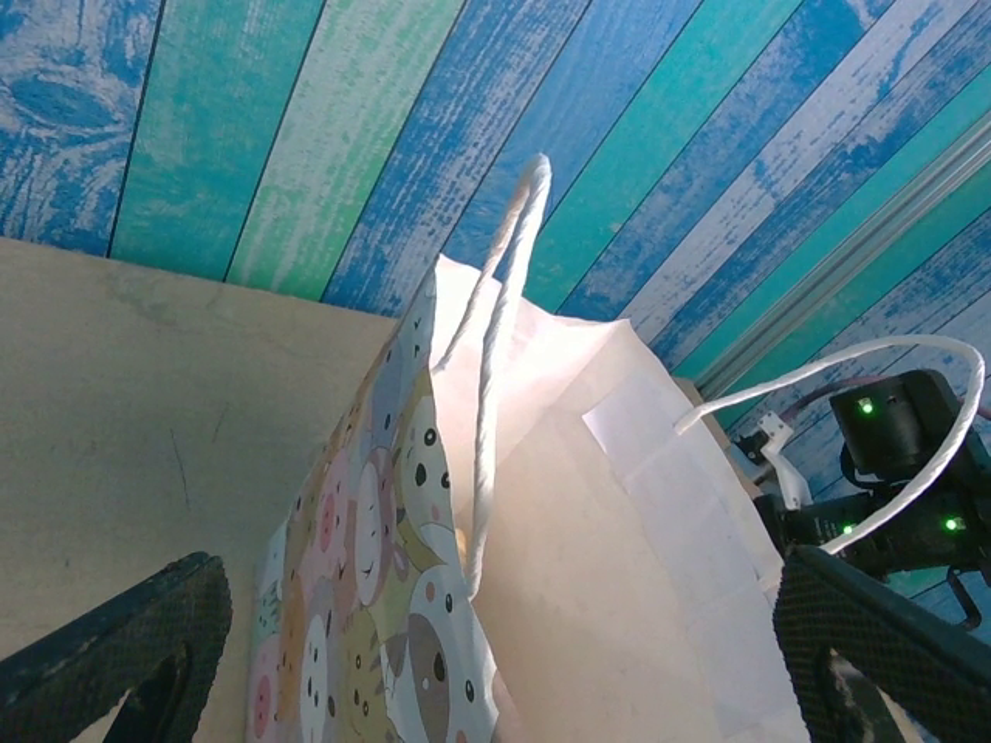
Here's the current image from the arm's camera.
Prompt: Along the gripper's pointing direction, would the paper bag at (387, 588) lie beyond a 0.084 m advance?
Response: No

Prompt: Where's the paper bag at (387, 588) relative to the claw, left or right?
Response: Left

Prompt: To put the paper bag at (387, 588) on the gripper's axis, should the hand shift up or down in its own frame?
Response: Down

